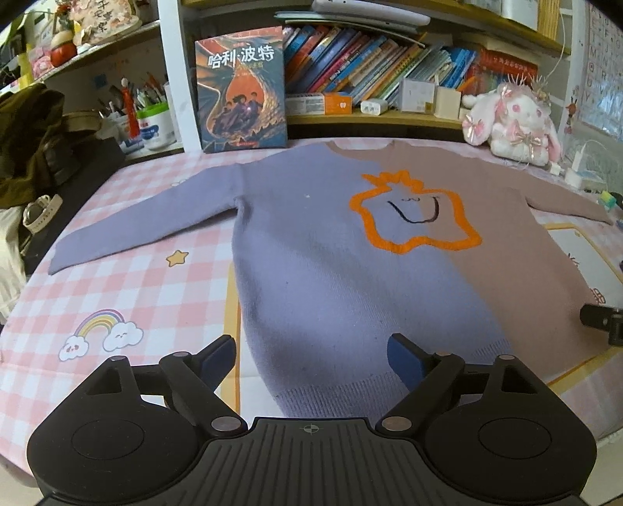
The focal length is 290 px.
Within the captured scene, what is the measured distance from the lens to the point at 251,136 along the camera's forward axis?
477 mm

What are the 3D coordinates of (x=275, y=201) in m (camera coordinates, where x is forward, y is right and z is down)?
(0.330, -0.043, -0.078)

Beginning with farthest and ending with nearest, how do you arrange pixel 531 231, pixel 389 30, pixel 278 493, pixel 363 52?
pixel 363 52 > pixel 389 30 > pixel 531 231 > pixel 278 493

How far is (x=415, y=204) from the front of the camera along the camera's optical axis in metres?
0.313

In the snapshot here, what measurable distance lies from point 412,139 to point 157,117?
0.547m

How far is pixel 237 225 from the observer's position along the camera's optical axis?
298mm

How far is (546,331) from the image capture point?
191 millimetres

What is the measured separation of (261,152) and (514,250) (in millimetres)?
423

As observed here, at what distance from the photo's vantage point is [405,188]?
1.185 ft

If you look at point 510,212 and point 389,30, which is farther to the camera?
point 389,30

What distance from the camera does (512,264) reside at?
9.91 inches

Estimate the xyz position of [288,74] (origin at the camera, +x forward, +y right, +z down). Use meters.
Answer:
(0.506, -0.050, -0.404)

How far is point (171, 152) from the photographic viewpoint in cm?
54.9

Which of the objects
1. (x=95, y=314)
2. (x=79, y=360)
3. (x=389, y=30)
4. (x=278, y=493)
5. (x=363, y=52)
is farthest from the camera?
(x=363, y=52)

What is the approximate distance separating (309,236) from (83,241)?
31.8 cm

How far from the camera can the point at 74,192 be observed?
377 millimetres

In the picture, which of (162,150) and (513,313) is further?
(162,150)

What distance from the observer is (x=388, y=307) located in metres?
0.217

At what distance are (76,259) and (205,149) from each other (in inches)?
12.38

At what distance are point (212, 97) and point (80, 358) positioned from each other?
1.526 ft

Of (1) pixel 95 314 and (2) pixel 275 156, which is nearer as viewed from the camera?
(1) pixel 95 314

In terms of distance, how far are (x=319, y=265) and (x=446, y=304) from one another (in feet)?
0.366

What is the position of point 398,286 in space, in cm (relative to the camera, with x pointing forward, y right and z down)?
(23.2, 7.0, 1.4)
